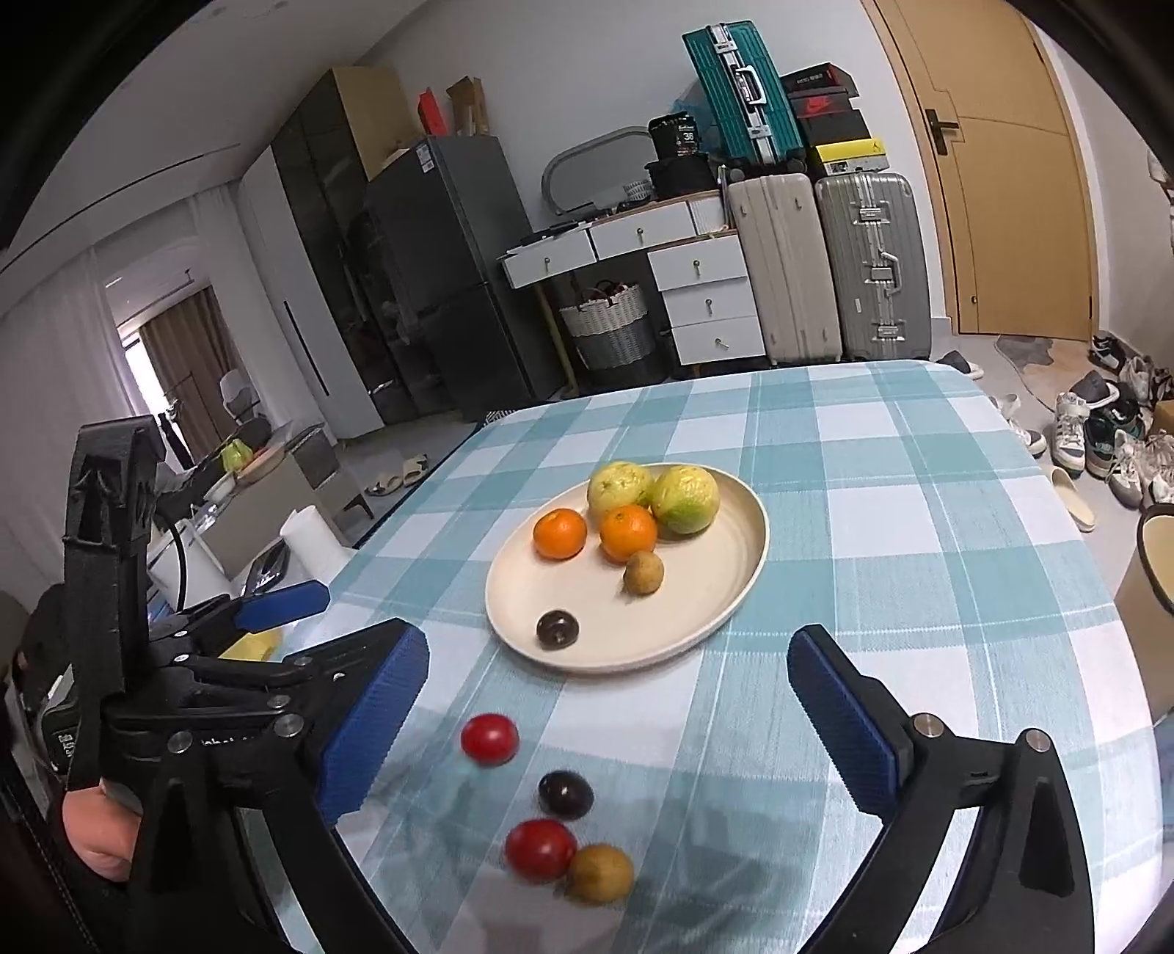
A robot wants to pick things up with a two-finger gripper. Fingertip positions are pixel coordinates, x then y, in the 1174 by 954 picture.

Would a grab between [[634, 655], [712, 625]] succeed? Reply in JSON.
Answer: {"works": false, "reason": "misses"}

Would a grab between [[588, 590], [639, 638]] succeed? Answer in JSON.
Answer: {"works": false, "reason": "misses"}

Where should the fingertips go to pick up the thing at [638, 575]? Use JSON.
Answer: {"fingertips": [[614, 598], [682, 573]]}

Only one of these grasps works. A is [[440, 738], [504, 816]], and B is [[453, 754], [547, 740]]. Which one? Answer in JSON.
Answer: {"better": "B", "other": "slips"}

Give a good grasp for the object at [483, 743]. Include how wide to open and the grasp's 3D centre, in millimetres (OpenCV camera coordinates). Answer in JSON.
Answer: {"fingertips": [[468, 779], [530, 714]], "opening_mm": 53, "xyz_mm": [-60, 132, 219]}

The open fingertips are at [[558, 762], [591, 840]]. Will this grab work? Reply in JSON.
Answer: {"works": true}

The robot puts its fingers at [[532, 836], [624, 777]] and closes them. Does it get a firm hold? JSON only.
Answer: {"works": true}

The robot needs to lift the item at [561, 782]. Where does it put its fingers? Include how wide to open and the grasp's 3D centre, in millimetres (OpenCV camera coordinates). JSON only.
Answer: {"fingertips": [[542, 831], [602, 768]], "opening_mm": 45, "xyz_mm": [-17, 141, 184]}

